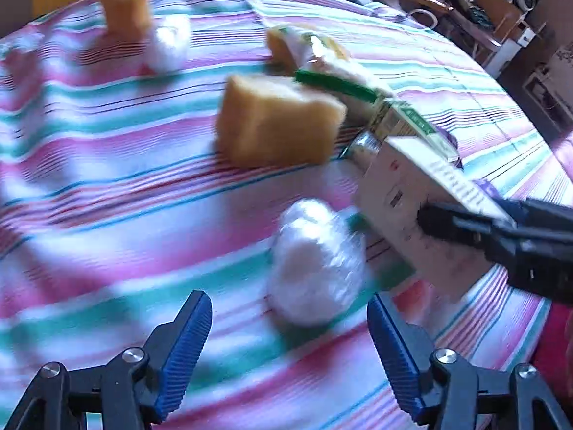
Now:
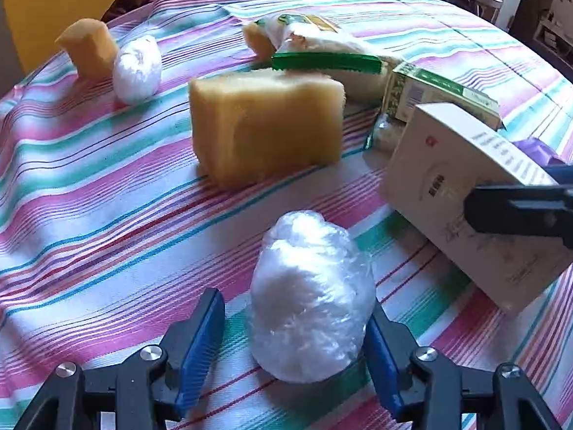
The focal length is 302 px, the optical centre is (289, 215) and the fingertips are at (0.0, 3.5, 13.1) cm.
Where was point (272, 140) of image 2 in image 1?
[282, 138]
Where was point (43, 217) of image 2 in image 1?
[70, 157]
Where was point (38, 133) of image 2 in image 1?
[66, 77]
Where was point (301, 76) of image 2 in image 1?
[314, 92]
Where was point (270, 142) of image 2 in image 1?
[280, 139]
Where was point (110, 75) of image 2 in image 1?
[139, 39]
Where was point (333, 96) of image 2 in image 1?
[336, 115]
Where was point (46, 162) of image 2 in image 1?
[73, 106]
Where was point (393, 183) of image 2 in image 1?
[363, 191]
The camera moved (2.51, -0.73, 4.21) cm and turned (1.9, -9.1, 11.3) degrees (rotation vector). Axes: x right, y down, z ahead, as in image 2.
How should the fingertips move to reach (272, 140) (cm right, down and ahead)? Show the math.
Same point in image 1: (282, 138)
Lens distortion: small
Corrected for the turn = (282, 138) rotated by (-1.9, 9.1, -11.3) degrees = (316, 146)
Parallax in x = 316 - 272 = 44 px
Pixels from centre = 316 - 289 = 27 px
Depth = (focal length * move right - pixels from centre * move ahead) / parallax = (302 * 2.51 - 27 * 4.21) / 44 = (758.02 - 113.67) / 44 = 644.35 / 44 = 14.6 cm
Right of the camera = (x - centre x) * depth / focal length = (272 - 289) * 14.6 / 302 = -0.8 cm
Down from the camera = (y - centre y) * depth / focal length = (140 - 215) * 14.6 / 302 = -3.6 cm
Offset = (right, down, depth) - fingertips = (-0.8, -3.6, 14.6) - (0.0, 3.5, 13.1) = (-0.8, -7.1, 1.5) cm
Between the fingers? no
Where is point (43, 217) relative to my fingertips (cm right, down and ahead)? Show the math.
Same point in image 1: (70, 157)
Lens distortion: too large to triangulate
Depth by eye: about 13.4 cm
Right of the camera: about -14.5 cm
Down from the camera: about 0.2 cm
Offset = (right, down, depth) - fingertips = (-14.5, 0.2, 13.4) - (0.0, 3.5, 13.1) = (-14.5, -3.3, 0.3) cm
Between the fingers? no
